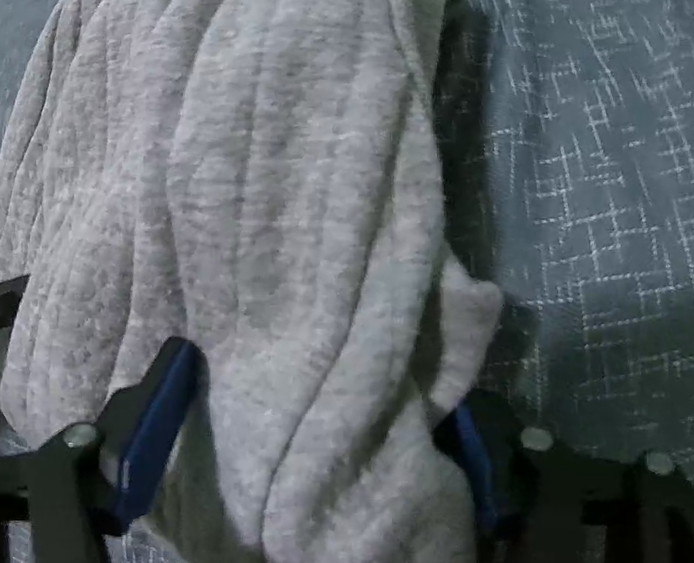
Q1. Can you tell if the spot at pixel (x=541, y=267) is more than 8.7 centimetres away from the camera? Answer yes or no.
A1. Yes.

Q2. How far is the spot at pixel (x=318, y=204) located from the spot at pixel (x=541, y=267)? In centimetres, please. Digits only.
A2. 8.2

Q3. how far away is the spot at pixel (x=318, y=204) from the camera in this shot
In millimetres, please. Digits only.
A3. 90

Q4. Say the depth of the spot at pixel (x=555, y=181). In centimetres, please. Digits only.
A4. 14.0

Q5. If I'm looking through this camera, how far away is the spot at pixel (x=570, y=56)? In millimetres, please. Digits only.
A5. 147

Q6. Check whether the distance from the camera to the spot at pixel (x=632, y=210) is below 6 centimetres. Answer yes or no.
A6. No.

